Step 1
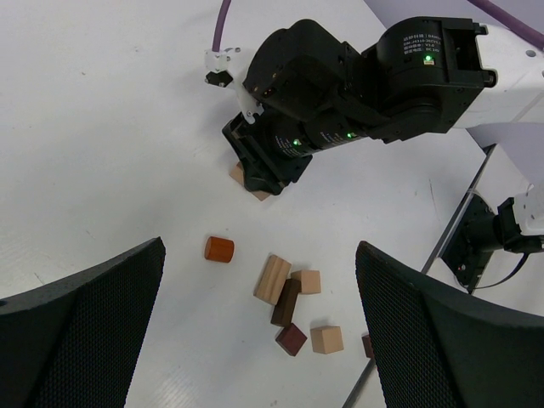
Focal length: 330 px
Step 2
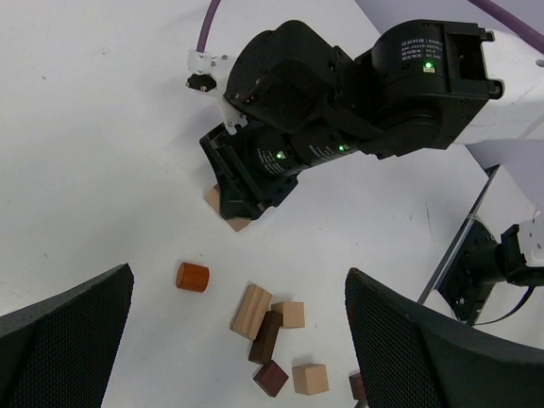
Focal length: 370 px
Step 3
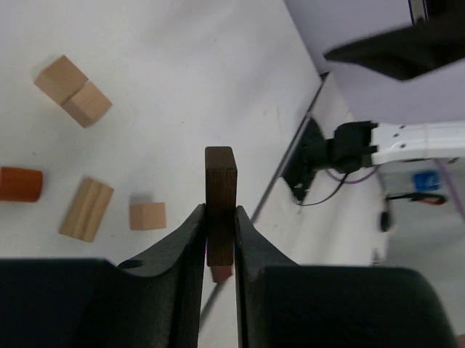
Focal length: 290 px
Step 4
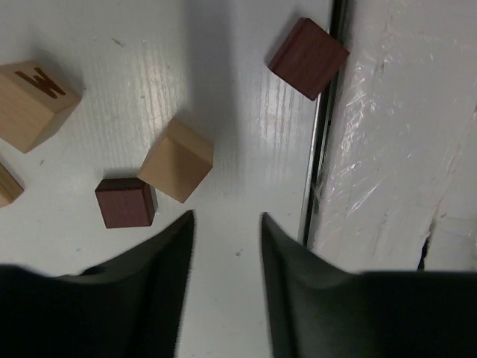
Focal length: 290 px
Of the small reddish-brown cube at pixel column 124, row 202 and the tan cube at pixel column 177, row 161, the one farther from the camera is the small reddish-brown cube.
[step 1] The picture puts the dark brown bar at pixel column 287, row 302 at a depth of 42.3 cm.
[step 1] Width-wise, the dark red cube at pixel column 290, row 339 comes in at 3.3 cm.
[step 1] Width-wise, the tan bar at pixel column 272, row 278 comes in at 3.4 cm.
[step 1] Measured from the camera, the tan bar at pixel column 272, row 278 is 43.6 cm away.
